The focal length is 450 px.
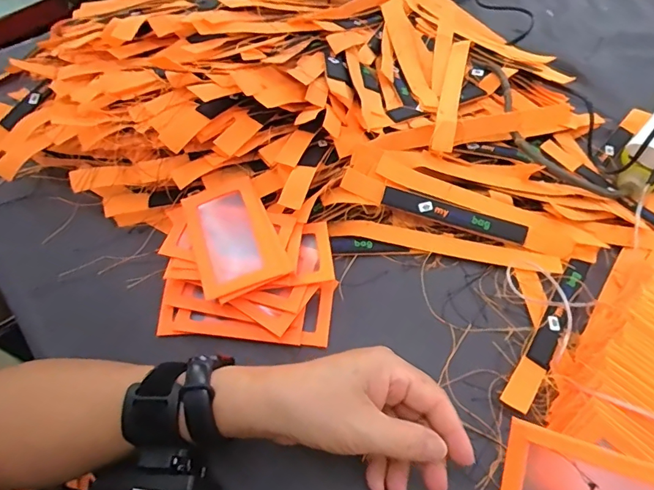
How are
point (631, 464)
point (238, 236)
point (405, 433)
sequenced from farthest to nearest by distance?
point (238, 236)
point (405, 433)
point (631, 464)

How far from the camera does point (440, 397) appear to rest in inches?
11.05

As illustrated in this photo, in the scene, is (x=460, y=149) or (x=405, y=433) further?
(x=460, y=149)

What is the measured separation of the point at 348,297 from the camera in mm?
396

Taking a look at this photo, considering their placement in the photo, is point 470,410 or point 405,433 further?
point 470,410

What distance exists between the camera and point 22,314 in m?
0.371

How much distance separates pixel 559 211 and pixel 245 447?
1.134 ft

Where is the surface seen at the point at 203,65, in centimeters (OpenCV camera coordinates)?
(-11.4, -16.7, 41.9)

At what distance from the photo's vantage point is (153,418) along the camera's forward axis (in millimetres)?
270

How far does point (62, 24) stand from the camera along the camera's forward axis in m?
0.532

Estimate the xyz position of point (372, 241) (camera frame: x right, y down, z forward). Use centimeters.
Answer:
(4.2, -0.4, 42.4)

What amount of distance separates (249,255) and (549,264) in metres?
0.268

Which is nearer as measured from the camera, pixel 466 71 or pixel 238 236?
pixel 238 236

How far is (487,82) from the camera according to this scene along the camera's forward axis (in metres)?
0.519

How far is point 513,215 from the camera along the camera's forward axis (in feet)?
1.381

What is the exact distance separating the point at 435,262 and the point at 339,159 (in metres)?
0.131

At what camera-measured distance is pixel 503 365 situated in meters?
0.365

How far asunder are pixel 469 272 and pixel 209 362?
24.6 centimetres

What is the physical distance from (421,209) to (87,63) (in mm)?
361

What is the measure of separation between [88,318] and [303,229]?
19.3 centimetres

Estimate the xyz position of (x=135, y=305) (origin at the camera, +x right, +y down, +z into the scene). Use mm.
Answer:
(-163, 52, 385)

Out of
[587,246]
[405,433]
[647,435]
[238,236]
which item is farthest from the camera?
[587,246]

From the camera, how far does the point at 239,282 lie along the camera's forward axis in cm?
35.7
